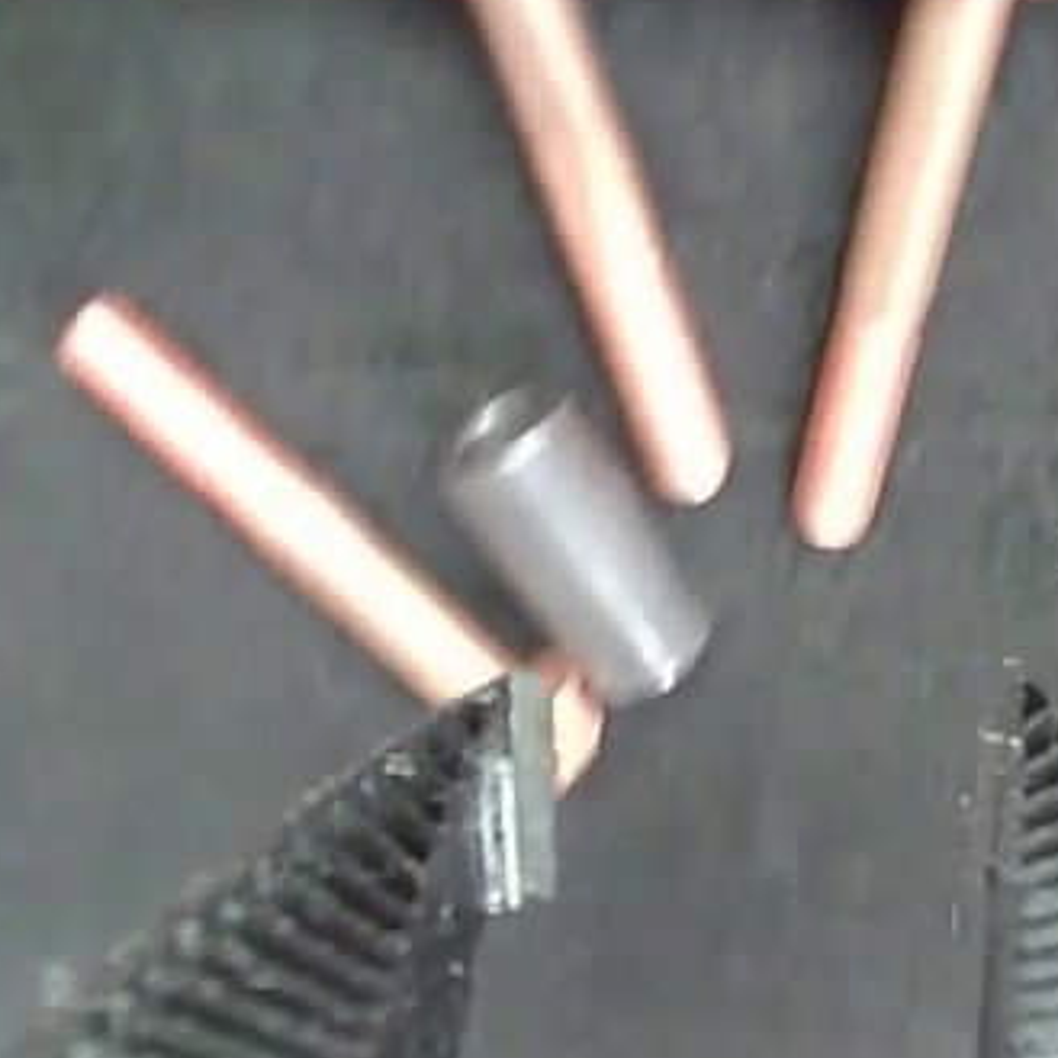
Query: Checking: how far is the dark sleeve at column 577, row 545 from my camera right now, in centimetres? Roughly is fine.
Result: 15 cm
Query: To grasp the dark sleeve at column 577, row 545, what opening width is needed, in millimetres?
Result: 17 mm
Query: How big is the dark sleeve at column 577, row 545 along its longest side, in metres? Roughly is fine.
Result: 0.04 m
